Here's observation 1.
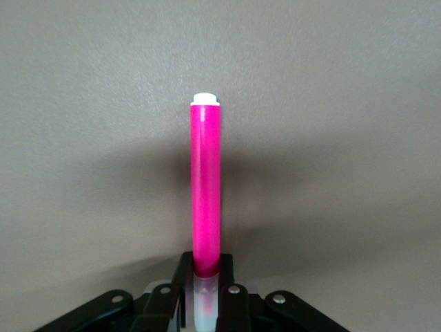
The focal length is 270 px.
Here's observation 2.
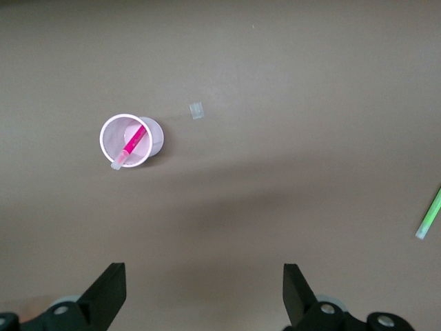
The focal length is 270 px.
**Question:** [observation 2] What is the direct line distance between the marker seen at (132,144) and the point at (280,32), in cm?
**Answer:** Looks like 34.2 centimeters.

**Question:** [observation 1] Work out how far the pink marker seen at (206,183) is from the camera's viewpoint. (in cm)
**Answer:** I'd estimate 13.0 centimeters.

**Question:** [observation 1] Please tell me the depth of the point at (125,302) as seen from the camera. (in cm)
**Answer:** Estimated at 10.9 centimeters.

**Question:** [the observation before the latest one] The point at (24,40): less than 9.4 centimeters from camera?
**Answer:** no

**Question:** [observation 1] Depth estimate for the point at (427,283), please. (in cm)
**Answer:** Looks like 16.0 centimeters.

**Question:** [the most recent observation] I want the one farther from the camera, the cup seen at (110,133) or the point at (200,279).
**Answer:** Probably the point at (200,279).

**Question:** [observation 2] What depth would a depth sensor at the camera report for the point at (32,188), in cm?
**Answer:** The depth is 55.9 centimeters.

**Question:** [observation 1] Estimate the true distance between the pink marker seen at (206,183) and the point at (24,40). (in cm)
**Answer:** I'd say 10.5 centimeters.

